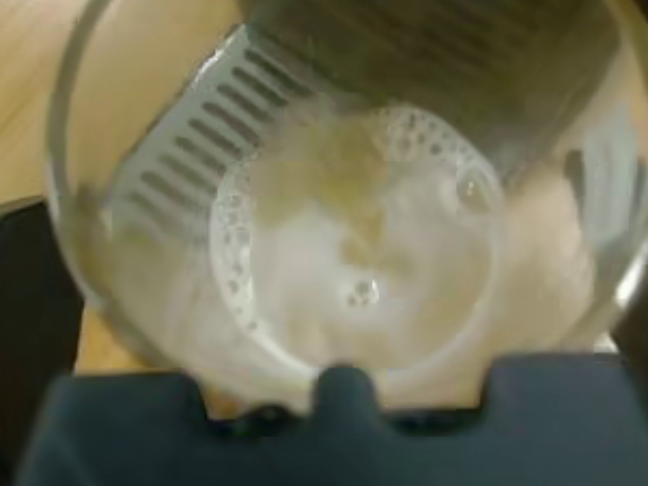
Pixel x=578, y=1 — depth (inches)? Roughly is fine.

3

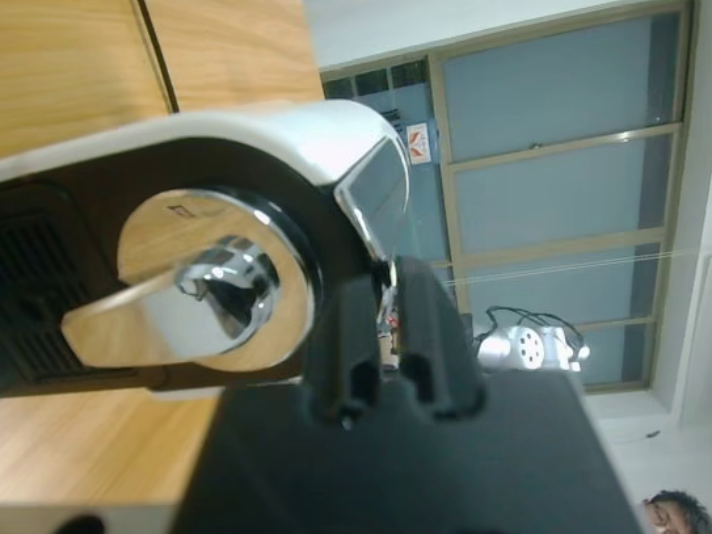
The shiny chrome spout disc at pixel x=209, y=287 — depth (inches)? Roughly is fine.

4

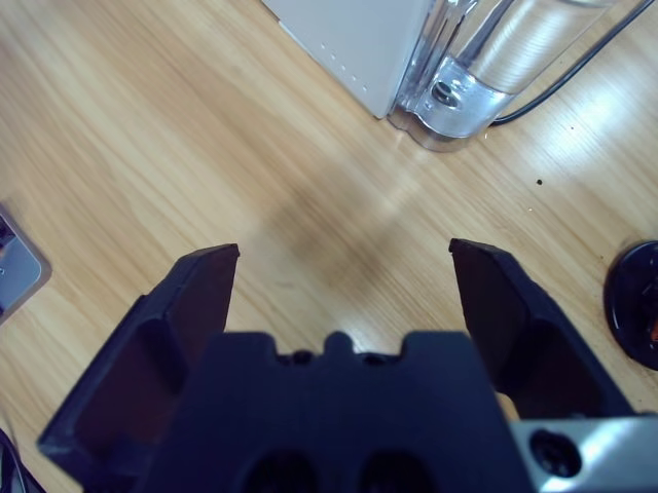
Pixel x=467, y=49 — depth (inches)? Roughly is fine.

7

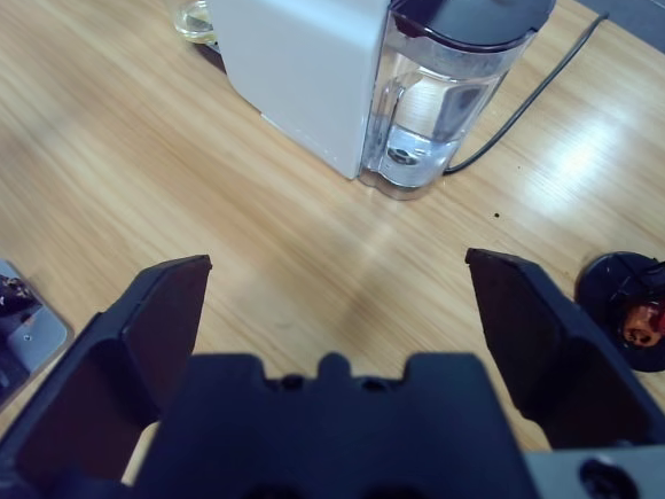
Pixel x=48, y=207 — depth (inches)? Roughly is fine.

13

